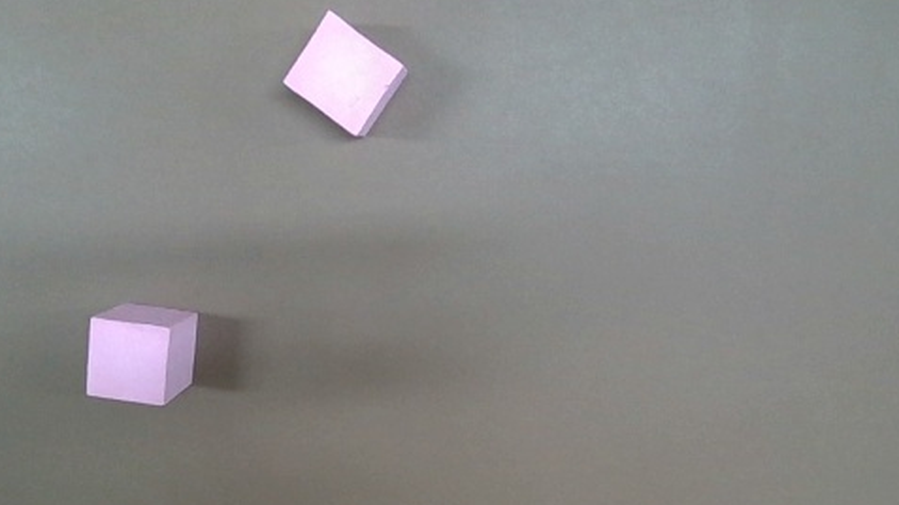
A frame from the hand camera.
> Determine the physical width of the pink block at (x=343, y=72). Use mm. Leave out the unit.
69
